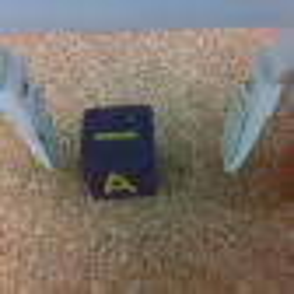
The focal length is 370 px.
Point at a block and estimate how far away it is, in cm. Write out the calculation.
Pixel: (117, 155)
Opposite edges: (119, 106), (119, 194)
Size in pixels = 194 - 106 = 88 px
True size: about 4.3 cm
Depth = focal length * true size / size in pixels = 370 * 4.3 / 88 = 18.1 cm
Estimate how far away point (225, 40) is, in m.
0.254
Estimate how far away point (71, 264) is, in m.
0.179
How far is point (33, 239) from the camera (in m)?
0.186
